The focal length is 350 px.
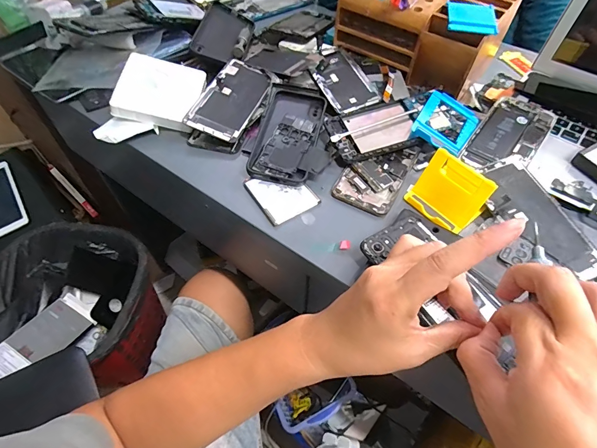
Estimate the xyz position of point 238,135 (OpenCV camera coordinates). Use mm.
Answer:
(-77, -114, 451)

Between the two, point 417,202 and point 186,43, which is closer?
point 417,202

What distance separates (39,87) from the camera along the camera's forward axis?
49.9 cm

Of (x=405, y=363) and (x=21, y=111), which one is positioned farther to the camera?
(x=21, y=111)

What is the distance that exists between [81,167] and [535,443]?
1.017 m

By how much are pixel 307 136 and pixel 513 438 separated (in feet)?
1.150

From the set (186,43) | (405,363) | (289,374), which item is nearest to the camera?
(405,363)

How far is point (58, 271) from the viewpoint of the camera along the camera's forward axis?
0.768 metres

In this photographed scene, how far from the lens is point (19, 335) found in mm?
655

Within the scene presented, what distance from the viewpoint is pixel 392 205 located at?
39.8cm

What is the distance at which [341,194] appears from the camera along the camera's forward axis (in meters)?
0.409

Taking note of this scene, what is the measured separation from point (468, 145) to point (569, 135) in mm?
139

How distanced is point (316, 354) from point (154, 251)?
35.93 inches

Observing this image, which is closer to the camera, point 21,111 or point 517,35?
point 517,35

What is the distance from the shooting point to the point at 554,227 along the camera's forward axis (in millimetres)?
372

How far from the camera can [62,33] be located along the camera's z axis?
0.516 m

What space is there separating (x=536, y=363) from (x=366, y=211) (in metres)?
0.229

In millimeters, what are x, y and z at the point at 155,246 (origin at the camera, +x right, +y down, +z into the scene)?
(-439, 68, 1074)

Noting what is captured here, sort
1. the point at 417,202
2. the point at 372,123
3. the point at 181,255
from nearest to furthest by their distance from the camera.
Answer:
the point at 417,202 < the point at 372,123 < the point at 181,255

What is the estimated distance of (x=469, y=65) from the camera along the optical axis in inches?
17.68

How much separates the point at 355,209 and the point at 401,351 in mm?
179

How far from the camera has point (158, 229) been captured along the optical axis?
1.045 metres

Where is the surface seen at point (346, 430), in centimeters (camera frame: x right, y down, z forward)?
(10.0, 42.7, 72.6)
